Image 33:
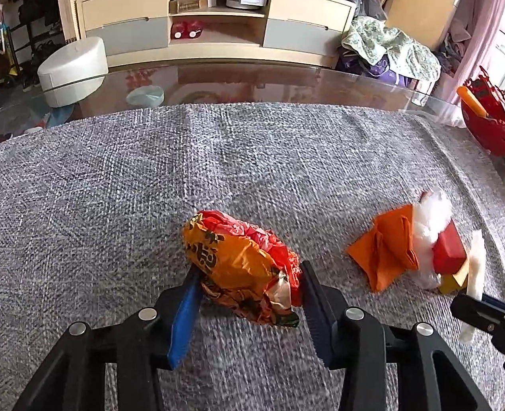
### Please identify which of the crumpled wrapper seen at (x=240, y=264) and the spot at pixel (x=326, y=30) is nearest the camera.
the crumpled wrapper seen at (x=240, y=264)

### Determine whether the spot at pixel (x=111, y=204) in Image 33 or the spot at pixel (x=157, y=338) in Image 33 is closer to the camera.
the spot at pixel (x=157, y=338) in Image 33

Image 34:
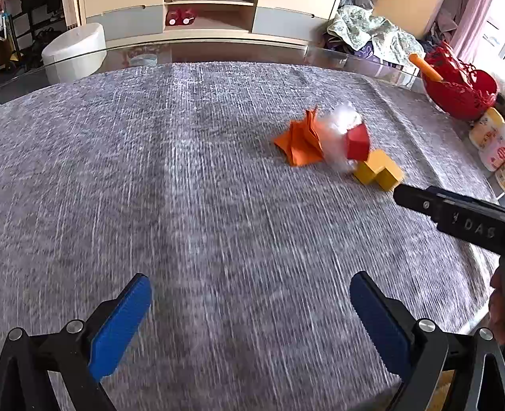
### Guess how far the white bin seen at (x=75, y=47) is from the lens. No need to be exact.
approximately 0.66 m

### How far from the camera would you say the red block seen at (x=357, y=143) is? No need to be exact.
approximately 0.20 m

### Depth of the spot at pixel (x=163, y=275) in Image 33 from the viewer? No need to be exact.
approximately 0.13 m

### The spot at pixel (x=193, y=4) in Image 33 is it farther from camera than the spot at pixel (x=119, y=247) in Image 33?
yes

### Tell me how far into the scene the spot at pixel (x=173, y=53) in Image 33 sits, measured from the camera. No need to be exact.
approximately 1.08 m

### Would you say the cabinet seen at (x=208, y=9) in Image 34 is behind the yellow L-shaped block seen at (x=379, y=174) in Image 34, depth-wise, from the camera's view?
yes

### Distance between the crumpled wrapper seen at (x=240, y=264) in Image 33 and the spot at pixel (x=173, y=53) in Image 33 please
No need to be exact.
approximately 1.36 m

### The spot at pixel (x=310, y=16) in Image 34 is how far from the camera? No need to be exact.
approximately 1.11 m

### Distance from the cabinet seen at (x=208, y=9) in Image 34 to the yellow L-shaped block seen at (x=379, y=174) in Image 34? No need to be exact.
approximately 1.63 m

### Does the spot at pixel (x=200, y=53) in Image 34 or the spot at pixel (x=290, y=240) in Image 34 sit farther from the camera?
the spot at pixel (x=200, y=53) in Image 34

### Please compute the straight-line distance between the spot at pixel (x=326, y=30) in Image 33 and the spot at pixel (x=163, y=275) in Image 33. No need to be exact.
approximately 1.48 m

